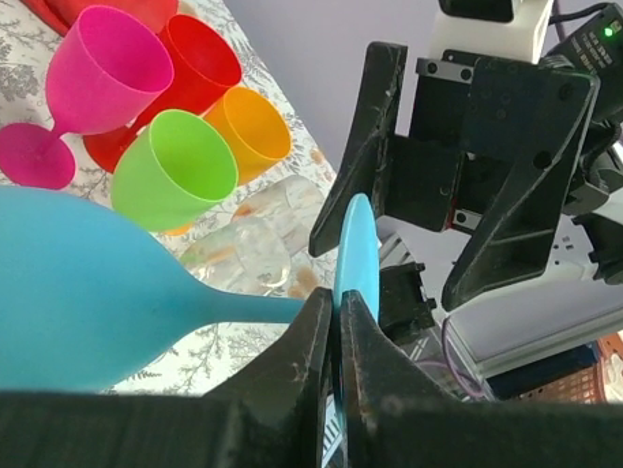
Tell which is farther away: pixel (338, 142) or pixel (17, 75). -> pixel (338, 142)
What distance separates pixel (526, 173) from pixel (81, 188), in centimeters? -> 44.1
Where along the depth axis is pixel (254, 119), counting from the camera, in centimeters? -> 54.6
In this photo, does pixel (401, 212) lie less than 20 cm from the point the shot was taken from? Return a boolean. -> False
